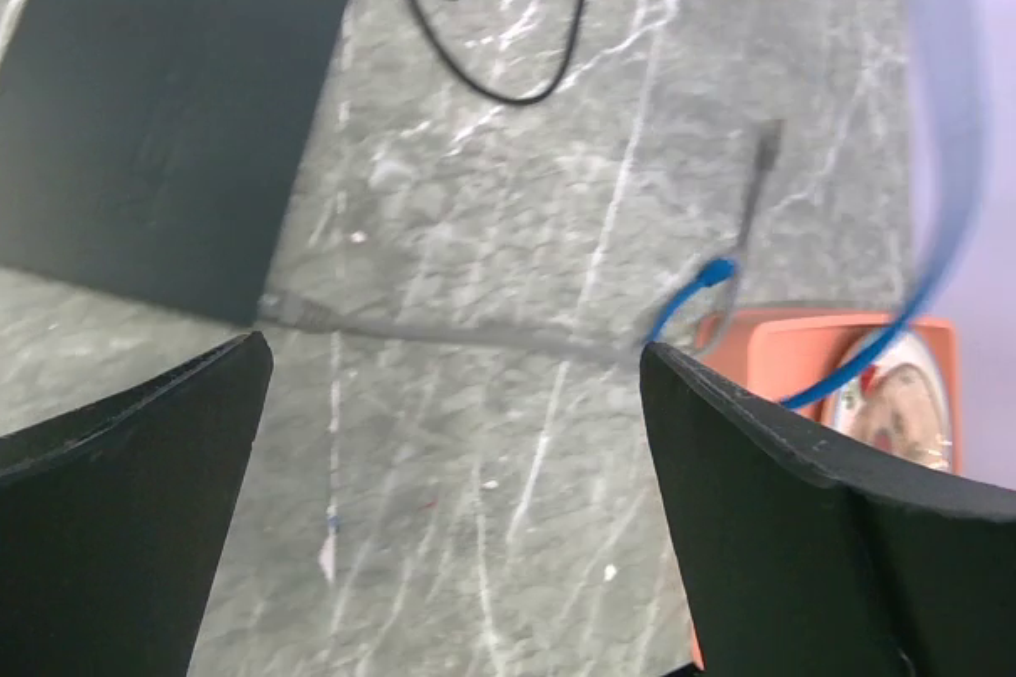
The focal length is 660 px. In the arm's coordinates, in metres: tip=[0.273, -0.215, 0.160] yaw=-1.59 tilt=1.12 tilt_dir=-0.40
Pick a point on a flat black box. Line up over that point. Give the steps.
Flat black box: at (151, 91)
Where the gripper would land: (243, 350)
Gap right in the image ~ -0.045 m
Gap up in the image ~ 0.090 m
Image right, in the arm's axes = (cos(yaw), sin(yaw)) = (cos(-1.59), sin(-1.59)) = (-0.019, -1.000)
Image up, in the arm's axes = (-sin(yaw), cos(yaw)) = (1.000, -0.019)
Move = gap right * image right + gap up * image up = -0.045 * (-0.019, -1.000) + 0.090 * (1.000, -0.019) = (0.091, 0.043) m
Target = tip + move = (0.273, -0.215) + (0.091, 0.043) = (0.364, -0.172) m
Length of the move = sqrt(0.091**2 + 0.043**2) = 0.101 m
Lined up before moving (within 0.02 m)? 0.101 >= 0.02, so no
